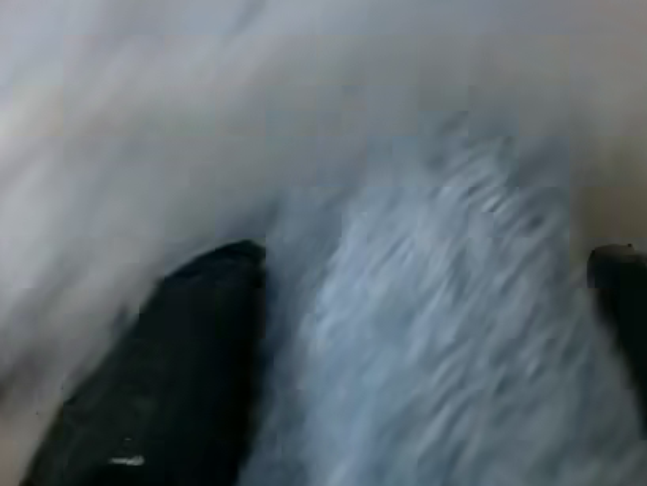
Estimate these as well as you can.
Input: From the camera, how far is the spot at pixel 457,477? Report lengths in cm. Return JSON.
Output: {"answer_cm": 5.9}
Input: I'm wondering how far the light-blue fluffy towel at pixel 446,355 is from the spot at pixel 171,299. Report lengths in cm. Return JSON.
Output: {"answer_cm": 3.6}
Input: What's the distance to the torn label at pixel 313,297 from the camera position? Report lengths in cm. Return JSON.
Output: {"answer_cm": null}
